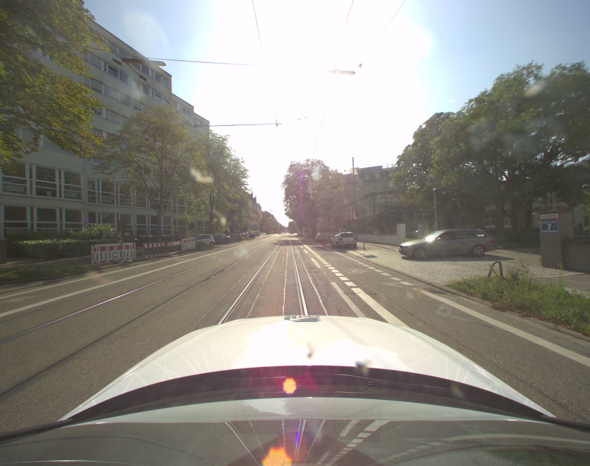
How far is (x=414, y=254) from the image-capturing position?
11.6 m

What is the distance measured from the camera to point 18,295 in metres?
5.86

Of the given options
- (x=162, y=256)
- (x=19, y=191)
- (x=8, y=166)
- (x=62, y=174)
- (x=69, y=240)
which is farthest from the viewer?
(x=62, y=174)

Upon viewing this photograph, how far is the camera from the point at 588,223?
6873 mm

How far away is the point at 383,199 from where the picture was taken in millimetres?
38551

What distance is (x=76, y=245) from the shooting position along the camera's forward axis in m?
16.1

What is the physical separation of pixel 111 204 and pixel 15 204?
26.9 ft

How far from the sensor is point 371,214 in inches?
1596

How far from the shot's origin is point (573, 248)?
7.14m

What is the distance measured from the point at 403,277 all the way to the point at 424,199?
19.6 m

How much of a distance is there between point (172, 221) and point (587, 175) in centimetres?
4436

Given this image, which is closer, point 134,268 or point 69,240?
point 134,268

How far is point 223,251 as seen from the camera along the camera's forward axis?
17.7 metres

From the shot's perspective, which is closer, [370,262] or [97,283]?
[97,283]

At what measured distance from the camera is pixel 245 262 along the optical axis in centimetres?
1119

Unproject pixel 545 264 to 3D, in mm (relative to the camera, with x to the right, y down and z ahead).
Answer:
(8741, 1140, 7816)

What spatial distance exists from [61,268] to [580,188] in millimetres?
28667

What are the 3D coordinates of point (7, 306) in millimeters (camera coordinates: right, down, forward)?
(-6539, 1645, 4944)

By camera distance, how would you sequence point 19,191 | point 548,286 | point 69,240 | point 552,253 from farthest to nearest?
1. point 19,191
2. point 69,240
3. point 552,253
4. point 548,286

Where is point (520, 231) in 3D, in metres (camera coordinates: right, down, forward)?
(15.11, -0.04, 15.07)

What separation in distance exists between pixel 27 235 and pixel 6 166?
40.9 ft

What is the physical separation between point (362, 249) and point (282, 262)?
28.9 ft

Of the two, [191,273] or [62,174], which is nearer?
[191,273]
